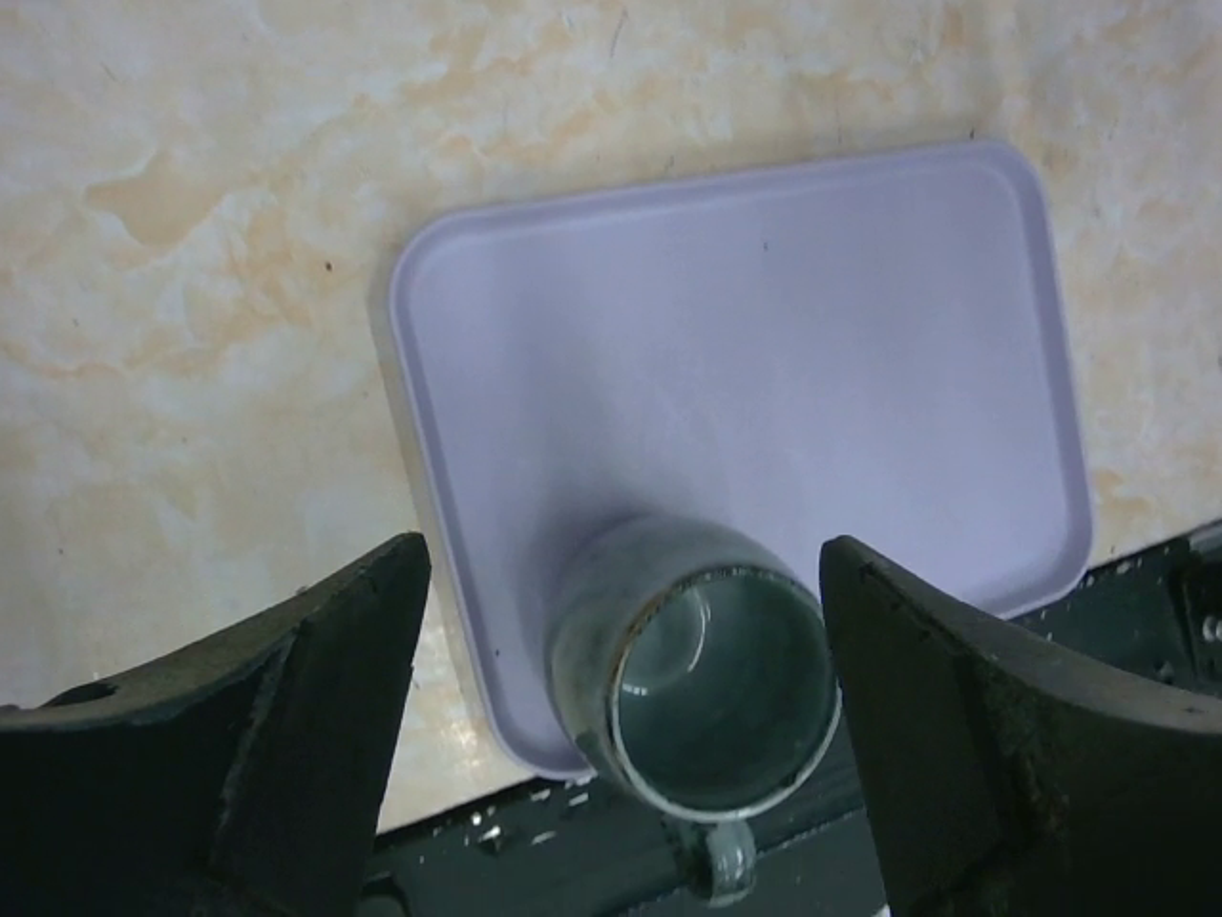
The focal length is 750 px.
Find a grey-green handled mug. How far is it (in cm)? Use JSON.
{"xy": [694, 688], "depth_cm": 29.2}
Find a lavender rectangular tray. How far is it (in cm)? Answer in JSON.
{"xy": [804, 354], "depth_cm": 32.6}
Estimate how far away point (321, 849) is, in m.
0.098
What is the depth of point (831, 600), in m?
0.140
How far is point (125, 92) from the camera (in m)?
0.249
